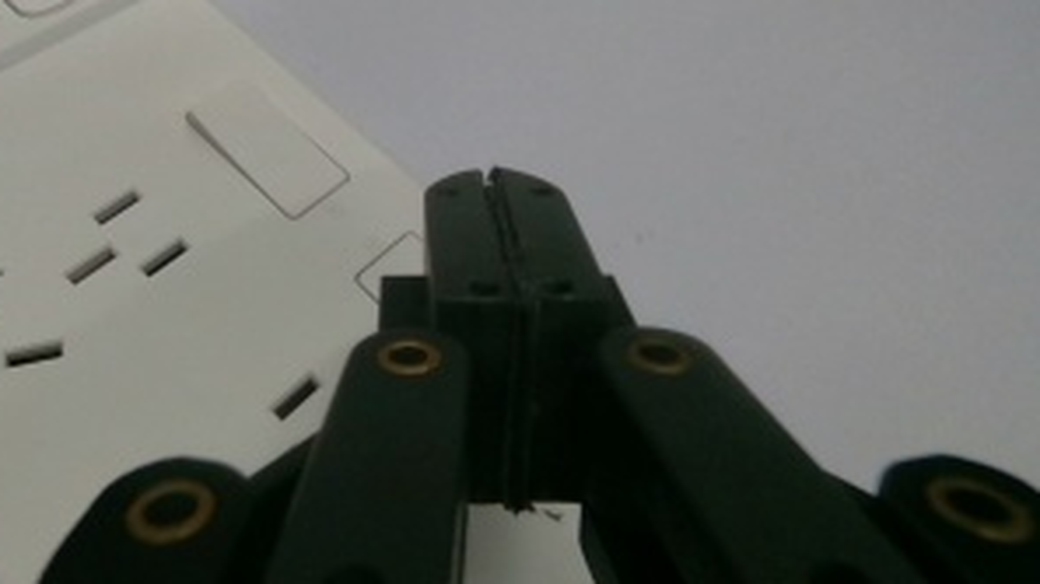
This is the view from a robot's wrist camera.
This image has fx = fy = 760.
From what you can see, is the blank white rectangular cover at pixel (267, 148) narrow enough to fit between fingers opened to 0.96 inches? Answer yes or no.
yes
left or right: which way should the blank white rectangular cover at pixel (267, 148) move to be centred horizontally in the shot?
right
